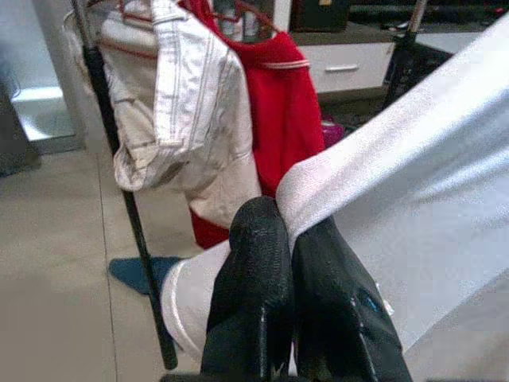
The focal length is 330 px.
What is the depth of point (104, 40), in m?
0.566
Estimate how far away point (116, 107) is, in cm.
61.9
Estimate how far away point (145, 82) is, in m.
0.608
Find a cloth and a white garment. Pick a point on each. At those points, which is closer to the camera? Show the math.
Cloth: at (285, 107), depth: about 57.6 cm
White garment: at (179, 91), depth: about 51.0 cm
Depths: 51.0 < 57.6
Answer: white garment
